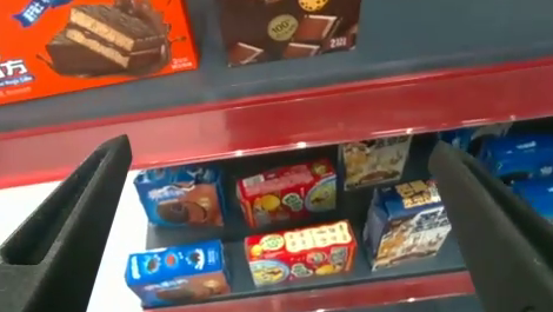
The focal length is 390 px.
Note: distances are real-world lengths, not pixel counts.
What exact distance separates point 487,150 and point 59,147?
552mm

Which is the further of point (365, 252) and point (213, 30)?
point (365, 252)

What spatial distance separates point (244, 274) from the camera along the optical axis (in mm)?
582

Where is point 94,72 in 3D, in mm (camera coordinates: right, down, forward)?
(-121, -56, 253)

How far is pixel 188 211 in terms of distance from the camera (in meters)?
0.63

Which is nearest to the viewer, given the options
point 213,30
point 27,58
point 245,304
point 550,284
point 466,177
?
point 550,284

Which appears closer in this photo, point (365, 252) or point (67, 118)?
point (67, 118)

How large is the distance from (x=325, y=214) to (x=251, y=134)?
1.369 feet

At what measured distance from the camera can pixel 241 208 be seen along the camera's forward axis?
2.153 feet

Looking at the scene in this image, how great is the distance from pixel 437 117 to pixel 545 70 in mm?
69

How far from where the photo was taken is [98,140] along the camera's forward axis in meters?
0.25

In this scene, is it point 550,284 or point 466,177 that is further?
point 466,177

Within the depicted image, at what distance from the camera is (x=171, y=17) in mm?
237

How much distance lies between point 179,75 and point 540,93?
0.790 ft

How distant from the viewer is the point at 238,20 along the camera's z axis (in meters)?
0.24

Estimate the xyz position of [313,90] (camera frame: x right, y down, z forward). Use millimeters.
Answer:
(24, -42, 255)

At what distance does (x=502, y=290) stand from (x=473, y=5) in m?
0.26

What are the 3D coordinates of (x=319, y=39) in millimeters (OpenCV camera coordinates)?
(28, -76, 260)

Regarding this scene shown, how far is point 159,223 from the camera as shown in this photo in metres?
0.65

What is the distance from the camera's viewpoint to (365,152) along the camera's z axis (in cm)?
61.7

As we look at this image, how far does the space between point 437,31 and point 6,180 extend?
31.6cm

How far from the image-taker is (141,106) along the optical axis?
251 mm

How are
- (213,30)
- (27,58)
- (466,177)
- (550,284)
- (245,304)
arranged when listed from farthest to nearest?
(245,304) > (213,30) > (27,58) > (466,177) > (550,284)
